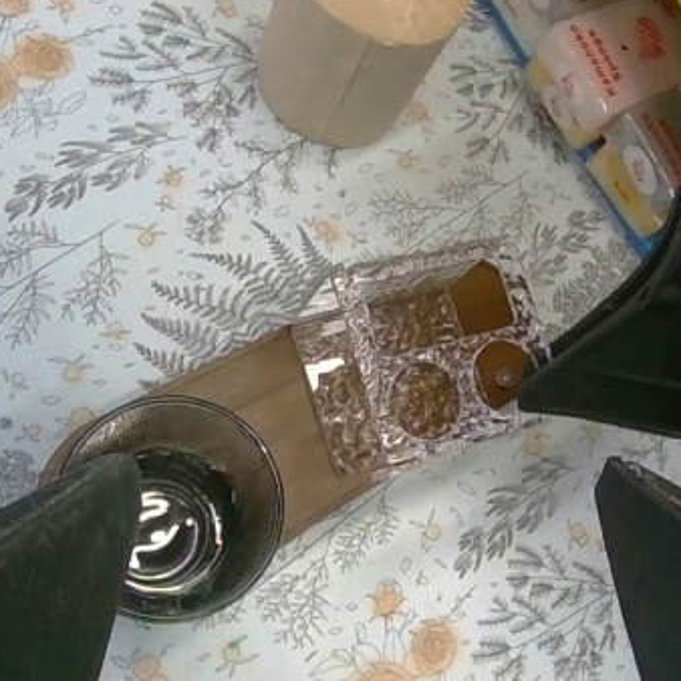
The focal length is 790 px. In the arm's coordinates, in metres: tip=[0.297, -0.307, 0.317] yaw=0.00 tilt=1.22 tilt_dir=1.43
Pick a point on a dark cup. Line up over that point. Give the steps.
Dark cup: at (212, 510)
Going straight down, the gripper lands at: (206, 562)
Error right in the image ≈ 0.002 m
Error up in the image ≈ 0.022 m
Image right, in the arm's axes = (cos(yaw), sin(yaw)) = (cos(0.00), sin(0.00)) = (1.000, 0.000)
Image up, in the arm's axes = (-sin(yaw), cos(yaw)) = (0.000, 1.000)
Move = error right × image right + error up × image up = 0.002 × (1.000, 0.000) + 0.022 × (0.000, 1.000) = (0.002, 0.022) m
Goal = tip + move = (0.297, -0.307) + (0.002, 0.022) = (0.299, -0.285) m
Distance to move = √(0.002² + 0.022²) = 0.022 m
Already lined up (within 0.02 m)? 0.022 ≥ 0.02, so no
